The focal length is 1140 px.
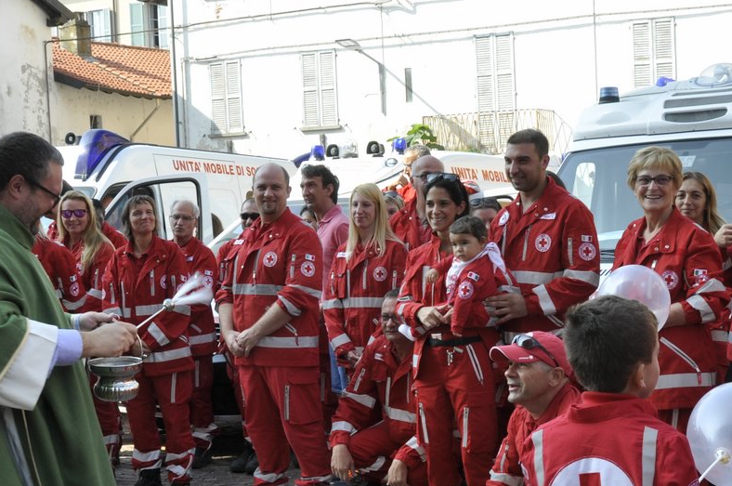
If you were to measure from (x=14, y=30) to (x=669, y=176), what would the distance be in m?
27.6

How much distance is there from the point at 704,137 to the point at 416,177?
222 centimetres

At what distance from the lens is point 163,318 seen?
8361 mm

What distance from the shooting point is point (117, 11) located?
37.8 m

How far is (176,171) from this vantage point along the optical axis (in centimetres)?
1487

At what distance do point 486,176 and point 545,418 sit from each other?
10637mm

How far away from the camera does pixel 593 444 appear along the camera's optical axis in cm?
309

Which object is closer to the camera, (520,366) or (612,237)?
(520,366)

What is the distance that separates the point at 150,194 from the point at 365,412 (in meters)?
6.20

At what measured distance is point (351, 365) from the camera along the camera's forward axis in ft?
25.1

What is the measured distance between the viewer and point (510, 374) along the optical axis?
4.25 m

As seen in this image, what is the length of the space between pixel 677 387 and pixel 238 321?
315 centimetres

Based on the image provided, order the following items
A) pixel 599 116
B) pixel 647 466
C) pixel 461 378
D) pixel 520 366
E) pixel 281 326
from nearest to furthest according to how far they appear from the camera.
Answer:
pixel 647 466, pixel 520 366, pixel 461 378, pixel 281 326, pixel 599 116

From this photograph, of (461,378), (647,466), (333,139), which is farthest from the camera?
(333,139)

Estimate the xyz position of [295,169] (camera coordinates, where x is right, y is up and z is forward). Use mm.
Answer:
(-1057, 1114, 17708)

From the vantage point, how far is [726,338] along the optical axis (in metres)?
6.49

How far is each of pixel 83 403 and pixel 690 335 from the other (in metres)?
3.37

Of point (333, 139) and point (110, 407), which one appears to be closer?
point (110, 407)

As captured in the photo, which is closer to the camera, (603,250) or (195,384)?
(603,250)

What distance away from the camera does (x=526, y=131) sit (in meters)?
6.41

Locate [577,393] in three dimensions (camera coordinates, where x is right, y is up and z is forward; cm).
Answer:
(96, -68, 507)

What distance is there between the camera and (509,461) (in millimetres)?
4517

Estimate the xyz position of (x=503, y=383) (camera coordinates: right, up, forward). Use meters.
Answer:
(0.76, -0.78, 6.26)
